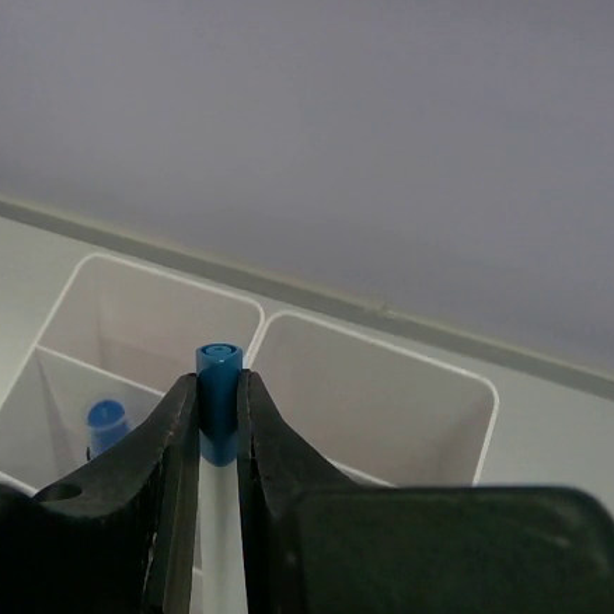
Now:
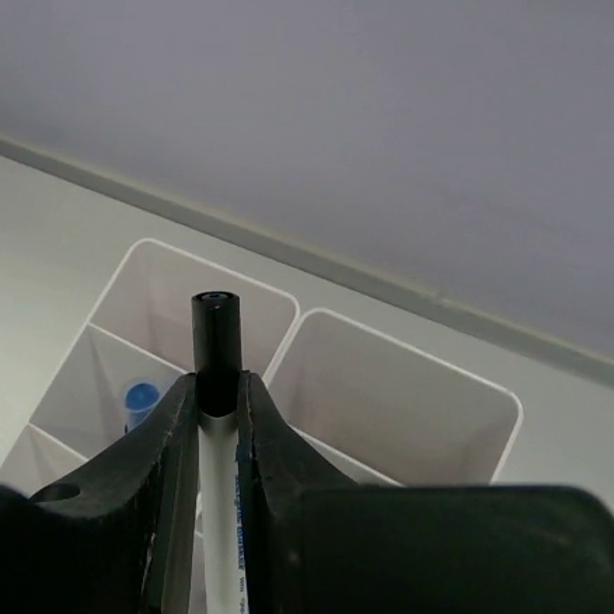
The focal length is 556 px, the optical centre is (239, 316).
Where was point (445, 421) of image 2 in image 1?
[419, 416]
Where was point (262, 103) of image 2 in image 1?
[199, 125]
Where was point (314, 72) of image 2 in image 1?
[250, 92]
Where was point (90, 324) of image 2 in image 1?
[38, 346]
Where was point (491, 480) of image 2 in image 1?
[477, 467]
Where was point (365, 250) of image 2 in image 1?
[308, 267]
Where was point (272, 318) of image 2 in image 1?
[235, 326]
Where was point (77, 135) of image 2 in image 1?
[4, 167]
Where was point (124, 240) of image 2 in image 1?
[60, 271]
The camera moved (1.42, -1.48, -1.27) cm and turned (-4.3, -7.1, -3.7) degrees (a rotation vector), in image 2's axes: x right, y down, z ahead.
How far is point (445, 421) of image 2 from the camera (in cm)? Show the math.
Same point in image 1: (419, 416)
Lens distortion: small
With the camera's turn undone = (419, 416) rotated by (4.3, 7.1, 3.7) degrees = (490, 391)
Disparity in x = 490 - 445 = 45 px
Pixels from centre = 490 - 239 = 251 px
Depth = (focal length × move right - pixels from centre × move ahead) / disparity = (556 × 1.42 - 251 × (-1.27)) / 45 = (789.52 - (-318.77)) / 45 = 1108.29 / 45 = 24.6 cm
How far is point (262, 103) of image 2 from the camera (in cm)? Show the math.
Same point in image 1: (199, 125)
Lens distortion: small
With the camera's turn undone = (199, 125) rotated by (4.3, 7.1, 3.7) degrees = (282, 77)
Disparity in y = 77 - 103 = -26 px
Pixels from centre = 77 - 316 = -239 px
Depth = (focal length × move down - pixels from centre × move ahead) / disparity = (556 × (-1.48) - (-239) × (-1.27)) / (-26) = (-822.88 - 303.53) / (-26) = -1126.41 / (-26) = 43.3 cm
